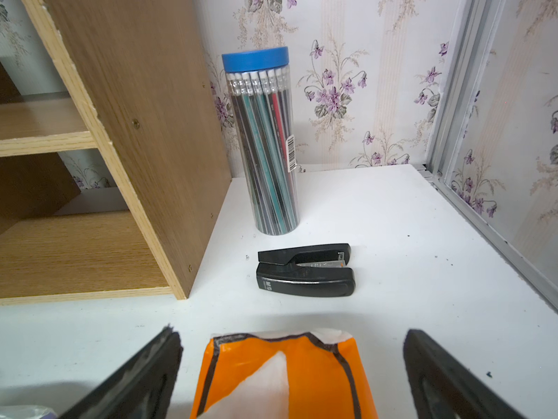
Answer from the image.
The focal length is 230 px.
> Order the point at 235,367 and the point at 555,173 by distance to the camera: which is closest?
A. the point at 555,173
B. the point at 235,367
B
> Which lies at the greater depth: the point at 81,131 or the point at 406,182?
A. the point at 81,131
B. the point at 406,182
B
> What distance separates the point at 103,286 from the camera?
A. 10 centimetres
B. 43 centimetres
C. 16 centimetres
D. 26 centimetres
D
